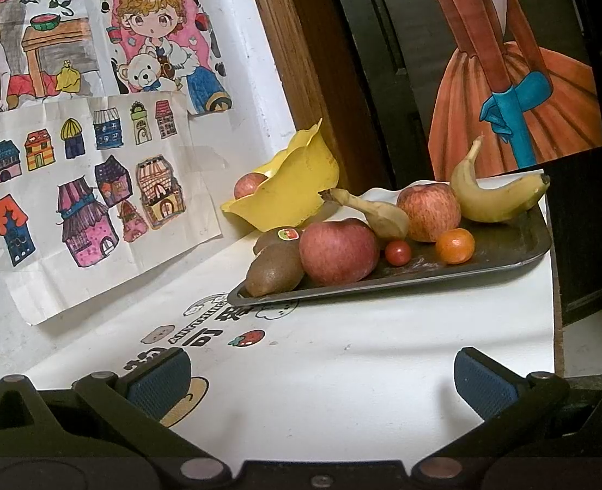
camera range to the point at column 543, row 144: 37.8 inches
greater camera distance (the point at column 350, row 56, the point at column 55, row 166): the point at column 350, row 56
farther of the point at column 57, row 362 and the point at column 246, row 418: the point at column 57, row 362
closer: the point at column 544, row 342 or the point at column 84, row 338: the point at column 544, row 342
